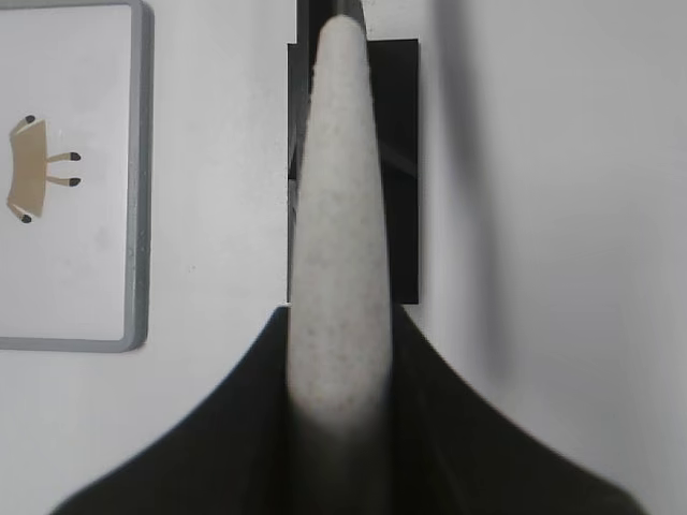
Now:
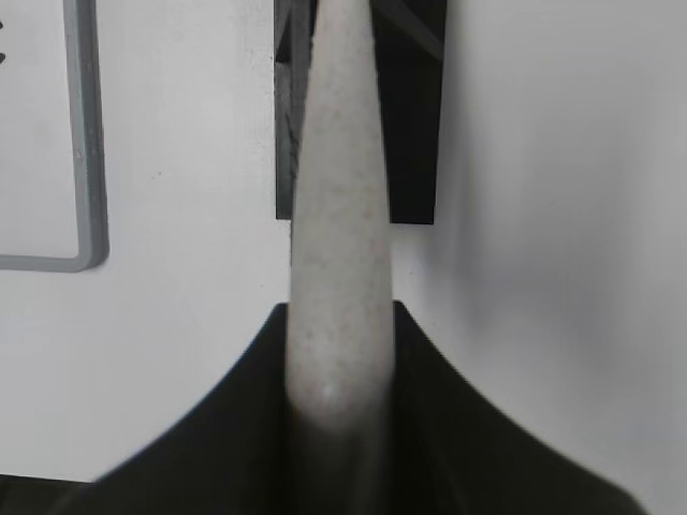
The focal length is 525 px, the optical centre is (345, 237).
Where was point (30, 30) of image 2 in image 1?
[102, 160]
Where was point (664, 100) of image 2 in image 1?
[592, 200]
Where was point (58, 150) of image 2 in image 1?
[114, 251]
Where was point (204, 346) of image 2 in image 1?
hidden
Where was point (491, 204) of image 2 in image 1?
[463, 285]
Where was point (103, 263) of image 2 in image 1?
[142, 346]
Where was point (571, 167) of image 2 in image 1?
[525, 254]
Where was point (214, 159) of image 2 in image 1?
[238, 254]
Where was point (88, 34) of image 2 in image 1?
[146, 163]
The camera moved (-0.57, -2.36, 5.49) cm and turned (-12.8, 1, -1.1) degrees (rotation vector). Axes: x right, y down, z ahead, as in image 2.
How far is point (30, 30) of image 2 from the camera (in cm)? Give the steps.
In image 1: (102, 160)
Lens distortion: small
With the camera's turn undone = (102, 160) rotated by (12.8, -1, 1.1) degrees = (78, 27)
Shift in x = 78 - 30 = 48 px
Pixels from centre = 78 - 345 = -267 px
Depth = (focal length * move right - pixels from centre * move ahead) / shift = (525 * (-0.57) - (-267) * 5.49) / 48 = (-299.25 - (-1465.83)) / 48 = 1166.58 / 48 = 24.3 cm
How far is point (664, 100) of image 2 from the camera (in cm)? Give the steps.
In image 1: (592, 200)
Lens distortion: small
With the camera's turn undone = (592, 200) rotated by (12.8, -1, 1.1) degrees = (593, 84)
Shift in x = 593 - 664 = -71 px
Pixels from centre = 593 - 345 = 248 px
Depth = (focal length * move right - pixels from centre * move ahead) / shift = (525 * (-0.57) - 248 * 5.49) / (-71) = (-299.25 - 1361.52) / (-71) = -1660.77 / (-71) = 23.4 cm
